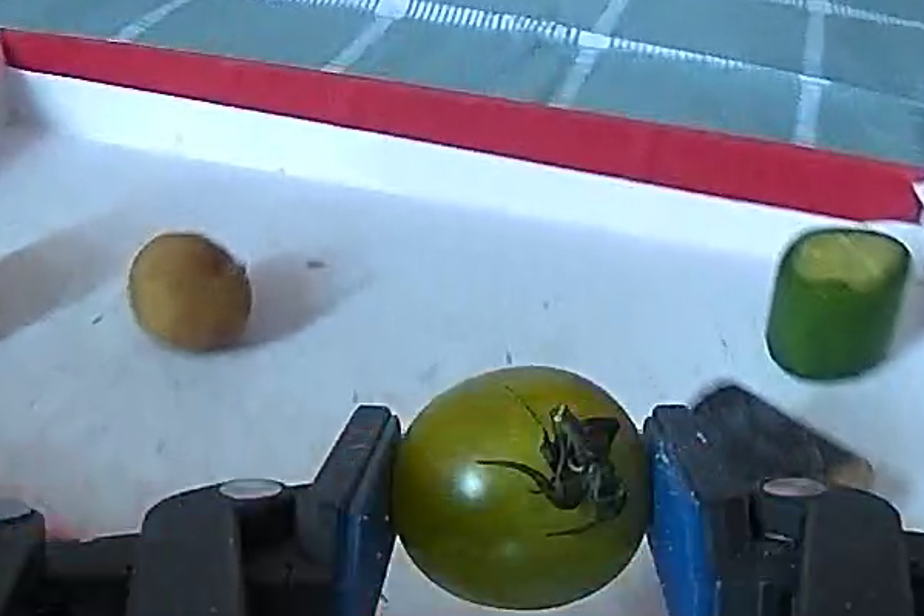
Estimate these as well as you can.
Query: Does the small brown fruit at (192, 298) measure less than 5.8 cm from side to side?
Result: Yes.
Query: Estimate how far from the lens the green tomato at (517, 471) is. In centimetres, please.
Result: 12.4
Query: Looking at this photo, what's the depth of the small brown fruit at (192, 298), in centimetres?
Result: 26.6
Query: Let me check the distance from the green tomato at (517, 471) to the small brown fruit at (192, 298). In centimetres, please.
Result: 16.1
